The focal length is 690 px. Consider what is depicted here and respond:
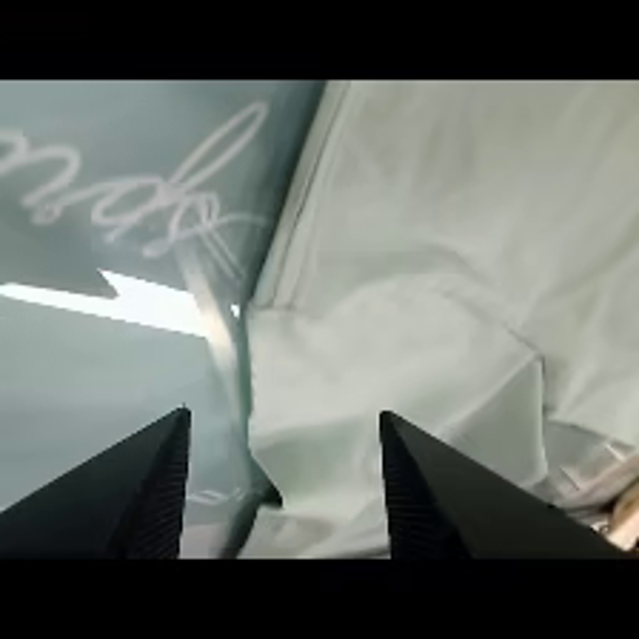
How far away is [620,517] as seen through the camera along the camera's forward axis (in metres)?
0.797

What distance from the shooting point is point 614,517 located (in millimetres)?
802
